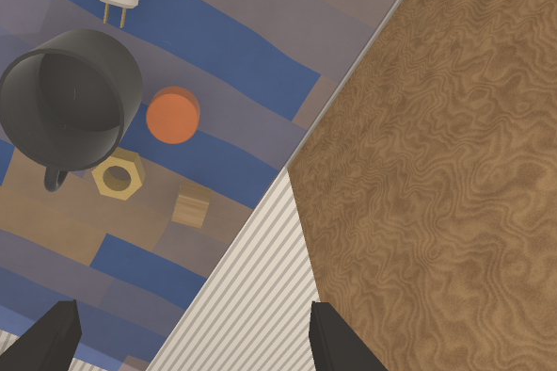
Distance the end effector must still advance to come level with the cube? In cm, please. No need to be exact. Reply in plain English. Depth-wise, along the approach, the cube lies in front of the fingers by 24 centimetres.
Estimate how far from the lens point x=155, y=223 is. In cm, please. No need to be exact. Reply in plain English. The depth of point x=155, y=223 is 45 centimetres.
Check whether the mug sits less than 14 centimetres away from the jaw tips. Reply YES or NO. NO
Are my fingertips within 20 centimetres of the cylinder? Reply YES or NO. NO
